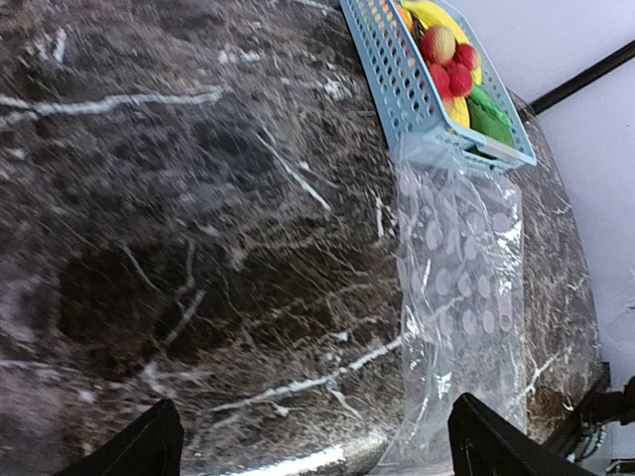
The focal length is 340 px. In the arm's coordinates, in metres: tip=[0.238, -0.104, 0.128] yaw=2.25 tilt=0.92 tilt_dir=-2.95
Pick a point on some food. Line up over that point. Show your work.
Food: pixel (438, 44)
Where the gripper would land: (212, 388)
Offset right in the image ≈ 0.184 m
Offset up in the image ≈ 0.335 m
Image right, in the arm's axes = (cos(yaw), sin(yaw)) = (cos(2.25), sin(2.25)) = (-0.628, 0.778)
Image up, in the arm's axes = (-sin(yaw), cos(yaw)) = (-0.778, -0.628)
Move = offset right * image right + offset up * image up = 0.184 * (-0.628, 0.778) + 0.335 * (-0.778, -0.628) = (-0.376, -0.067) m
Target = tip + move = (0.238, -0.104) + (-0.376, -0.067) = (-0.138, -0.171) m
Distance to move = sqrt((-0.376)^2 + (-0.067)^2) = 0.382 m
Lined up before the move (within 0.02 m)? 0.382 >= 0.02, so no
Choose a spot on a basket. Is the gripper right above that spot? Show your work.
Basket: pixel (404, 93)
Where the gripper would land: (212, 388)
Offset right in the image ≈ 0.147 m
Offset up in the image ≈ 0.260 m
Image right, in the arm's axes = (cos(yaw), sin(yaw)) = (cos(2.25), sin(2.25)) = (-0.628, 0.778)
Image up, in the arm's axes = (-sin(yaw), cos(yaw)) = (-0.778, -0.628)
Move = offset right * image right + offset up * image up = 0.147 * (-0.628, 0.778) + 0.260 * (-0.778, -0.628) = (-0.295, -0.049) m
Target = tip + move = (0.238, -0.104) + (-0.295, -0.049) = (-0.057, -0.153) m
Distance to move = sqrt((-0.295)^2 + (-0.049)^2) = 0.299 m
Lined up (within 0.02 m)? 0.299 >= 0.02, so no
